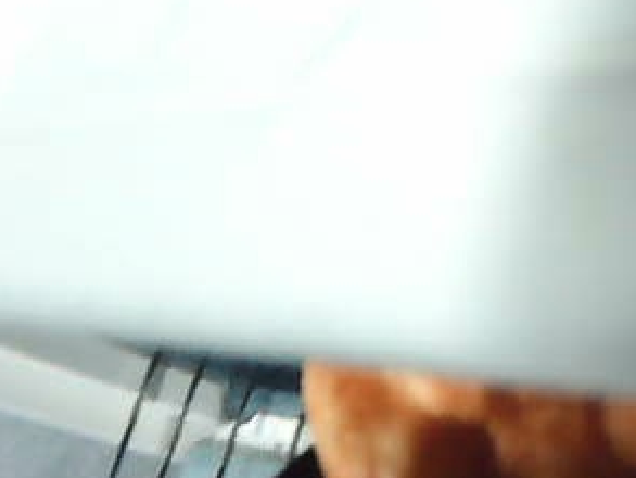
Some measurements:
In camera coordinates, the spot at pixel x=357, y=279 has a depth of 2.9 inches.
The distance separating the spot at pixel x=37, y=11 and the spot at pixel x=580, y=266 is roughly 4.1 inches.
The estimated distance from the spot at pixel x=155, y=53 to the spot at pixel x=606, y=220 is 3.1 inches.
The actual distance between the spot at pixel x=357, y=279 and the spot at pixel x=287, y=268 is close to 1.4 inches.
